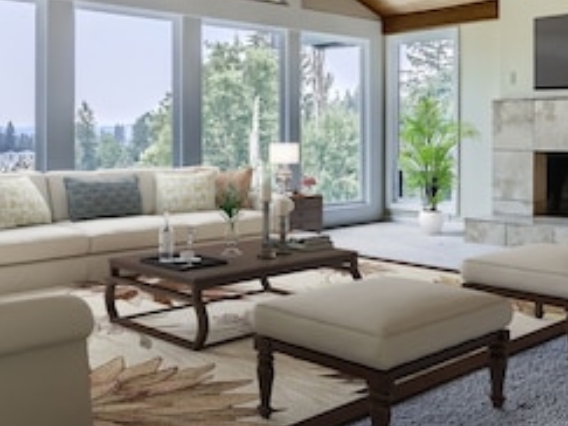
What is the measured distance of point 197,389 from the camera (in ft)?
11.0

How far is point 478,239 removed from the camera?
7488 millimetres

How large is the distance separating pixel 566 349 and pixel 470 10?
534 cm

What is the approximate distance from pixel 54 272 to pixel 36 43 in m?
2.24

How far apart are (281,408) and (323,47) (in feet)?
20.7

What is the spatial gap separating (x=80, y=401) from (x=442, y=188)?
6.27m

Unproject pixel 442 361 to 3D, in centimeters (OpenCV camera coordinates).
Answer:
(59, 54, 274)

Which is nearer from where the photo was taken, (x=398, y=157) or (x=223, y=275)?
(x=223, y=275)

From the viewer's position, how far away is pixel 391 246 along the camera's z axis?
723 centimetres

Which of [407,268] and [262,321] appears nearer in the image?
[262,321]

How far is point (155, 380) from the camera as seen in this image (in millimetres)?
3489

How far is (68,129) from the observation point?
6.66 meters

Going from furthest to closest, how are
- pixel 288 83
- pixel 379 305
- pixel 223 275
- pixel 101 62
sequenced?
1. pixel 288 83
2. pixel 101 62
3. pixel 223 275
4. pixel 379 305

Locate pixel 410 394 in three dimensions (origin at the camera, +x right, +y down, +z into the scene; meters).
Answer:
(0.44, 0.61, 2.55)

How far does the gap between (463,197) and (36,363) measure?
6.65 m

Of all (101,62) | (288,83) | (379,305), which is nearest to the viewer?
(379,305)

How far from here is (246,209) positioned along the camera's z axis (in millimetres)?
6529

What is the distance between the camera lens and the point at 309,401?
3173 mm

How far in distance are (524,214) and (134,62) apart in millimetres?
4190

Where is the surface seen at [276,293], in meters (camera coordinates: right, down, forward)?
(-0.02, 0.53, 5.12)

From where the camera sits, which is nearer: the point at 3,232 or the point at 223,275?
the point at 223,275

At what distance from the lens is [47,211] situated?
18.9 feet

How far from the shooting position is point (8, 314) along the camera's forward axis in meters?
2.59
